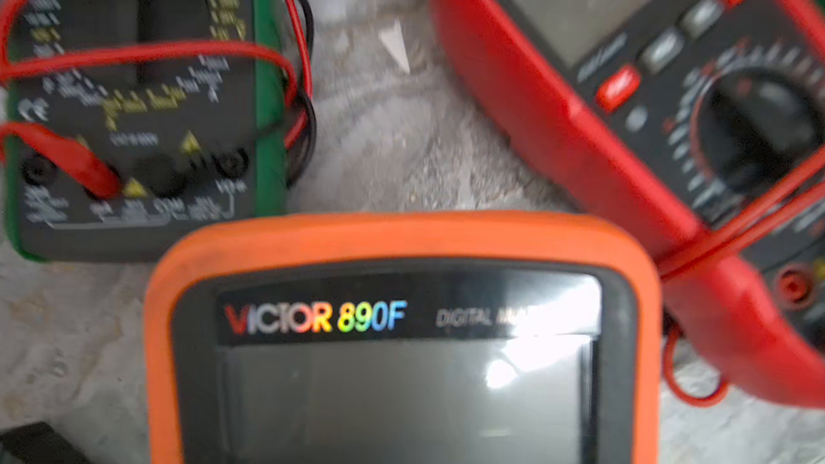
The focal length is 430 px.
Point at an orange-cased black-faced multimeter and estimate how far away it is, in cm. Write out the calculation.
Location: (404, 373)
Edges: (151, 436), (656, 436)
Size in the image = 656 - 151 = 505 px
True size ~ 7.0 cm
Distance from the camera = focal length * true size / size in the image = 430 * 7.0 / 505 = 6.0 cm
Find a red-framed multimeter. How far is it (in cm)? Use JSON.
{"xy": [639, 42], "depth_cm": 11.8}
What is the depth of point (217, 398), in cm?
5.7
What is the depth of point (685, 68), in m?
0.117
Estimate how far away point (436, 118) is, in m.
0.168
